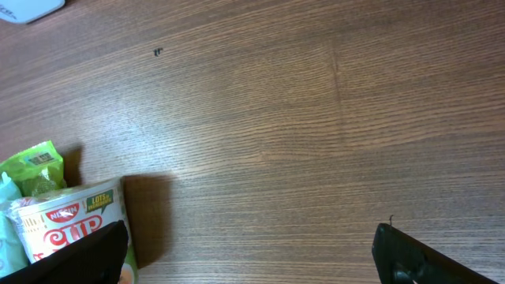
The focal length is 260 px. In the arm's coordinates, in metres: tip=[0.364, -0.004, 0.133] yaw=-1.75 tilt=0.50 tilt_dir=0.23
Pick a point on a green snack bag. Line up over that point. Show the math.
Green snack bag: pixel (34, 166)
Where the gripper would land: (284, 183)
Error right in the picture ≈ -0.276 m
Error up in the picture ≈ 0.010 m
Picture right, in the arm's axes = (cos(yaw), sin(yaw)) = (cos(-1.75), sin(-1.75)) = (-0.178, -0.984)
Picture up, in the arm's axes = (-sin(yaw), cos(yaw)) = (0.984, -0.178)
Move = error right × picture right + error up × picture up = -0.276 × (-0.178, -0.984) + 0.010 × (0.984, -0.178) = (0.059, 0.270) m
New position = tip + move = (0.364, -0.004) + (0.059, 0.270) = (0.423, 0.266) m
Distance to move = √(0.059² + 0.270²) = 0.276 m
Already lined up (within 0.02 m)? 0.276 ≥ 0.02, so no
